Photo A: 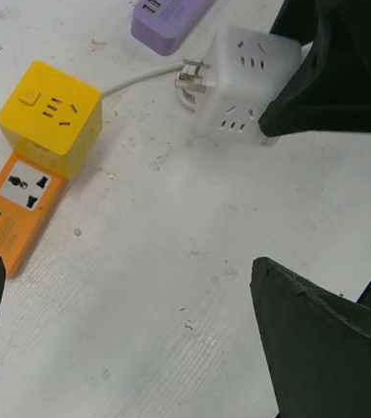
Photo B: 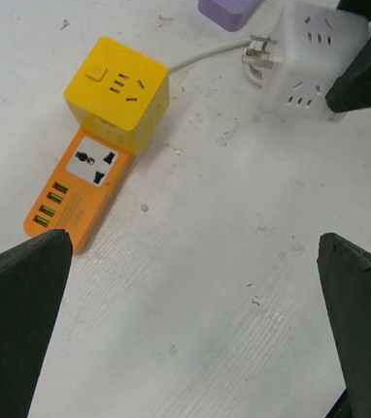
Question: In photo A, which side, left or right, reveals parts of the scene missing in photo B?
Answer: right

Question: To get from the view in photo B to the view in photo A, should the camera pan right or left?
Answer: right

